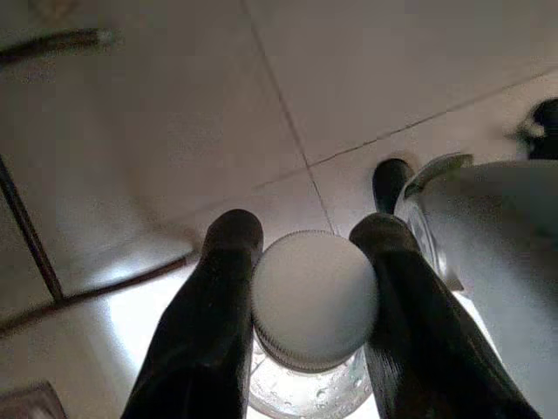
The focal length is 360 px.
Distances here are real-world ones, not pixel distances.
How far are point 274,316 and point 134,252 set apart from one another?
24.11 inches

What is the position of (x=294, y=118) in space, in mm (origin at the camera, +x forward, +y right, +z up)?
(581, 20, 148)

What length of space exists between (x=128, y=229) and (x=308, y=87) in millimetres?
389

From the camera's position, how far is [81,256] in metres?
0.622

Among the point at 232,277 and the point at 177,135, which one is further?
the point at 177,135

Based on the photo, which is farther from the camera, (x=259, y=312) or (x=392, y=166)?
(x=392, y=166)

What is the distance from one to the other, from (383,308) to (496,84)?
0.604m

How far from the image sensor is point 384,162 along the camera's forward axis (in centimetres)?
57.9

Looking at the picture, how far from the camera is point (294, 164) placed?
0.589 metres

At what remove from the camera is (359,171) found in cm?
58.6

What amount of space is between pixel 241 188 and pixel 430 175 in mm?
303

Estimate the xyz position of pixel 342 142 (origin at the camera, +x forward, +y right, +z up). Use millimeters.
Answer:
(580, 98, 108)

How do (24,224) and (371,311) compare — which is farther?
(24,224)

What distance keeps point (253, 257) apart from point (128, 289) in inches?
24.54

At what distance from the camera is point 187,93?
0.581 meters

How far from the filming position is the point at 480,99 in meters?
0.550

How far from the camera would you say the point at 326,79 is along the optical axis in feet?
1.853

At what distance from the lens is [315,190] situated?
594 millimetres

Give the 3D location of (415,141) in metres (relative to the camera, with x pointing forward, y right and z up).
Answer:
(0.573, 0.216, 0.108)

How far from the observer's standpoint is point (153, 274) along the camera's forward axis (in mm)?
628

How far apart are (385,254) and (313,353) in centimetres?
2.6
